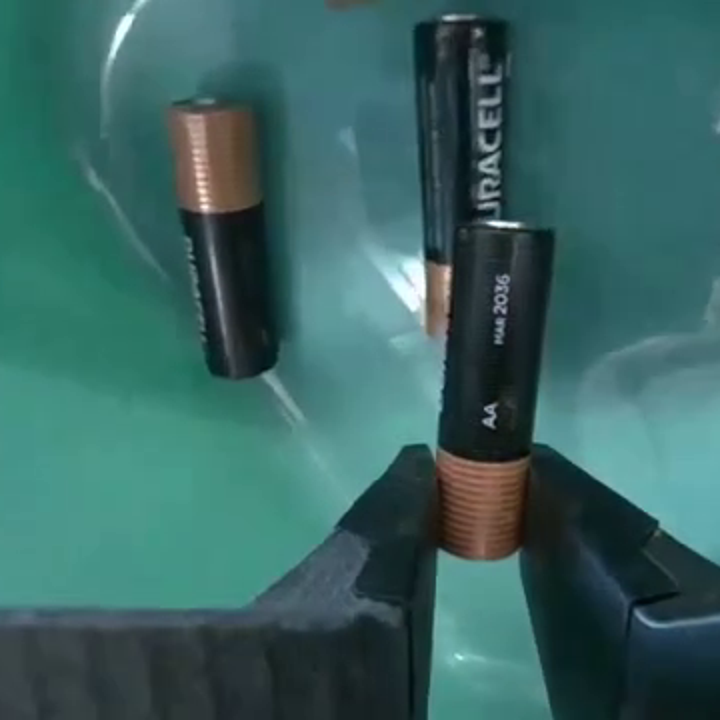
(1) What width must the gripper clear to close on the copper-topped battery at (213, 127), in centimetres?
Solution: 1.2
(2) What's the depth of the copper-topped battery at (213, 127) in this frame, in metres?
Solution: 0.100
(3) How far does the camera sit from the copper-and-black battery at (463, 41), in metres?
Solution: 0.086
